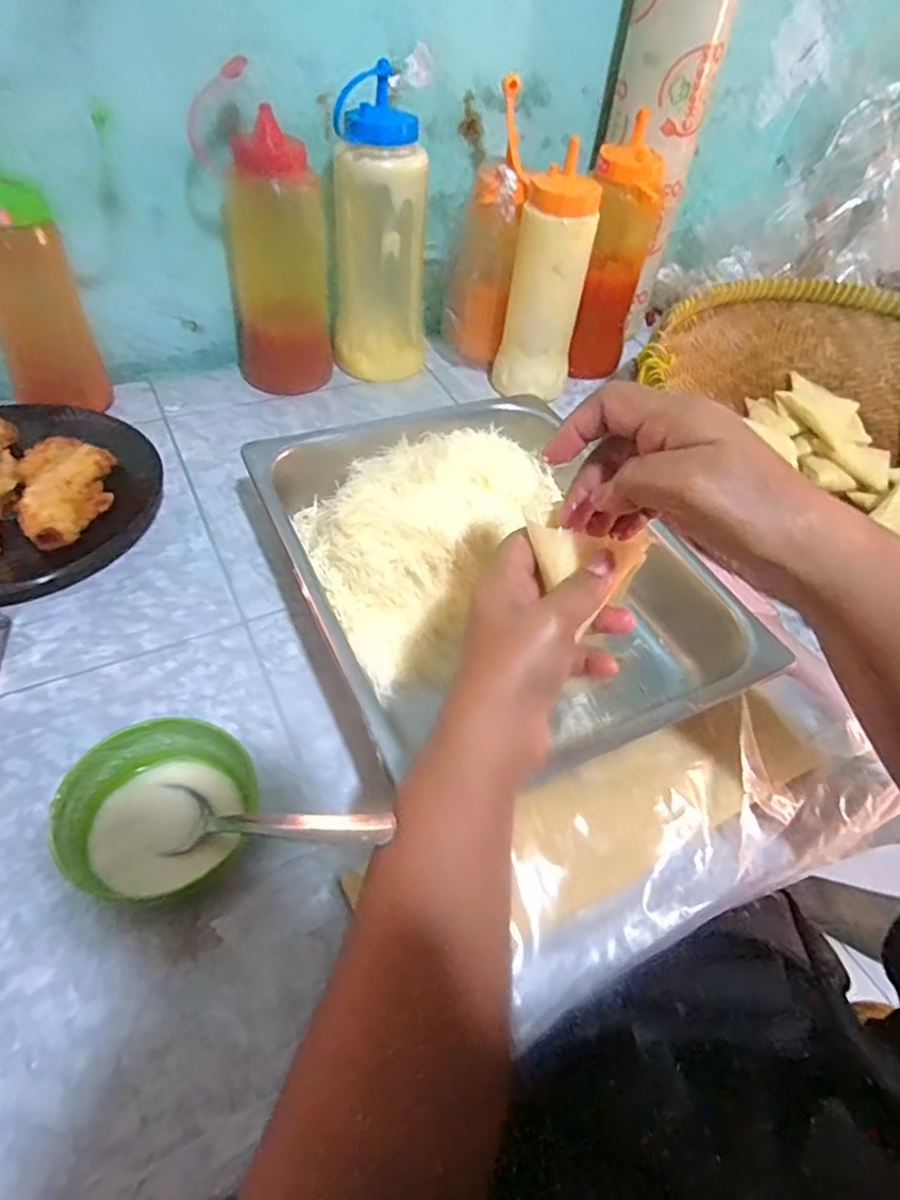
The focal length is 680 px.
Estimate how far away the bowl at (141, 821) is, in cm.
35.2
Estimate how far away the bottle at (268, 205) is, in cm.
60.0
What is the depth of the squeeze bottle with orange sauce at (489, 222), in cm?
66.1
